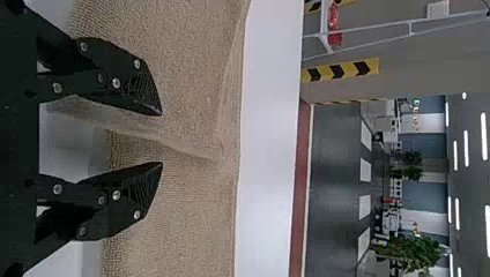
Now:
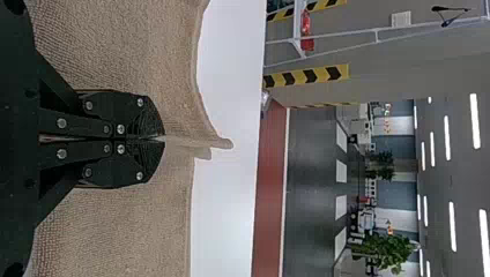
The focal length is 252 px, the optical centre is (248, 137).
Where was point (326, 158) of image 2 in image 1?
[350, 157]
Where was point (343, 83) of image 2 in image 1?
[372, 78]
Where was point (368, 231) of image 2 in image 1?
[393, 232]
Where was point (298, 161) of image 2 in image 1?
[321, 159]
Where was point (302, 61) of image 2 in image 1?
[329, 56]
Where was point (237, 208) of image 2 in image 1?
[277, 204]
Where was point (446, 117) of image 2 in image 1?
[483, 114]
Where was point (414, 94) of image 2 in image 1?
[448, 90]
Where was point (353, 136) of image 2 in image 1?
[378, 134]
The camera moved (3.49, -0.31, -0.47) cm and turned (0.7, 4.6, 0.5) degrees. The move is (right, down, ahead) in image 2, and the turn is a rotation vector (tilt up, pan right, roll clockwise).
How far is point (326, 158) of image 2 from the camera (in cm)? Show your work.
Same point in image 1: (350, 157)
Lens distortion: small
Corrected for the turn = (350, 157) rotated by (-0.7, -4.6, -0.5) degrees = (327, 159)
Shift in x = 327 − 326 = 1 px, too small to triangulate
Depth ≈ 529.7 cm
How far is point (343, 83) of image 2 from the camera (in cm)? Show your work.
Same point in image 1: (372, 78)
Lens distortion: small
Corrected for the turn = (372, 78) rotated by (-0.7, -4.6, -0.5) degrees = (347, 82)
Shift in x = 347 − 343 = 4 px, too small to triangulate
Depth ≈ 216.5 cm
